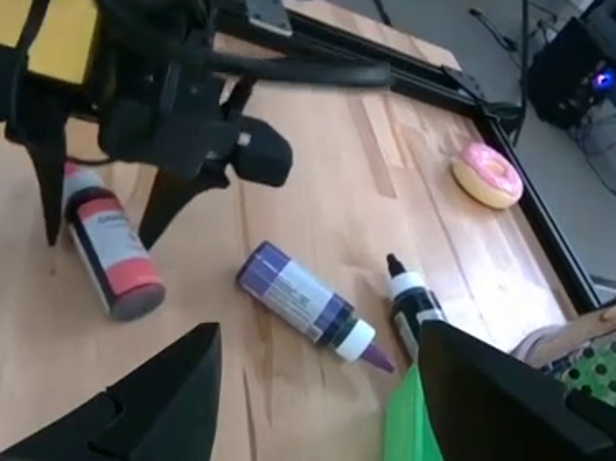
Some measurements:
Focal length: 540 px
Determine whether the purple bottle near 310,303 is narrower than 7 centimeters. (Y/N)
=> Y
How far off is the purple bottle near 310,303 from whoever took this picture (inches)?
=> 13.6
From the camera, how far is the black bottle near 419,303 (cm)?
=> 39.0
